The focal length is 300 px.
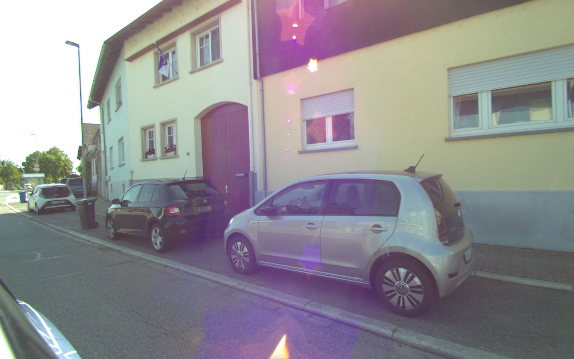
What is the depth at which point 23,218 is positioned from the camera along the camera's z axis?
14.5 meters

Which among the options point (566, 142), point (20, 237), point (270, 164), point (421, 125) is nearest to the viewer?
point (566, 142)

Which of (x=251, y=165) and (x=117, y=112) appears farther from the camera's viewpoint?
(x=117, y=112)

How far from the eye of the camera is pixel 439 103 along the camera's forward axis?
19.1 ft

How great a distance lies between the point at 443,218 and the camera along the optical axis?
2.93 meters

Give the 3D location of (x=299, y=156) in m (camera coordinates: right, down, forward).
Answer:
(0.44, -0.56, 7.73)

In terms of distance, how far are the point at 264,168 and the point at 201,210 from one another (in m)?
2.65

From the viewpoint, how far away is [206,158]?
34.3ft

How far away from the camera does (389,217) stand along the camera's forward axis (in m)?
3.14

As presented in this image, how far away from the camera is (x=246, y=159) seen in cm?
927

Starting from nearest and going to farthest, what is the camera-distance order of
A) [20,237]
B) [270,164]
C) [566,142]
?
[566,142] → [270,164] → [20,237]

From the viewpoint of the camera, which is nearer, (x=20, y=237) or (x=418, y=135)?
(x=418, y=135)

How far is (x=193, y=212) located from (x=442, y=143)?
5082 millimetres

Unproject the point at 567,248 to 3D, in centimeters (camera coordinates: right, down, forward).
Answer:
(457, 109, 479)

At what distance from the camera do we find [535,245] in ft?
16.6

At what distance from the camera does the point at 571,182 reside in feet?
15.7

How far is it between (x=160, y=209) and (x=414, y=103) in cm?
549

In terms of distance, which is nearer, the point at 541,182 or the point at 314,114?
the point at 541,182

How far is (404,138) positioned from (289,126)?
295 centimetres

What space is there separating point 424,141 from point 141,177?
11005 millimetres

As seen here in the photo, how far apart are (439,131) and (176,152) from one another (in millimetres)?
8730

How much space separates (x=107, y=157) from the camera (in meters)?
20.5

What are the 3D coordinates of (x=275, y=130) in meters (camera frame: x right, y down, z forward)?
(-0.19, -1.28, 8.19)
